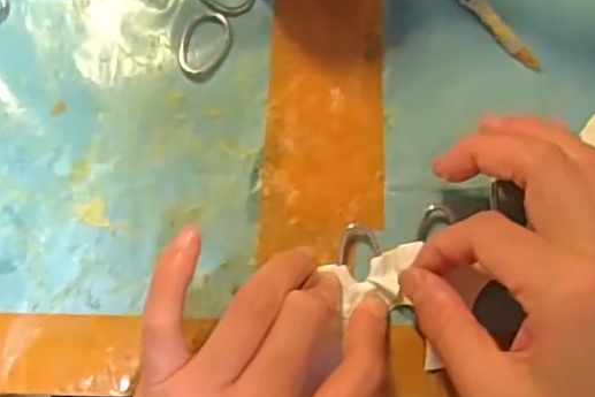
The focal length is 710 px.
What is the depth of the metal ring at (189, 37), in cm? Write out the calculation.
Edges: (205, 12), (205, 80)
True size ≈ 2.8 cm
Size in pixels = 80 − 12 = 68 px
Distance = focal length × true size / size in pixels = 710 × 2.8 / 68 = 29.2 cm
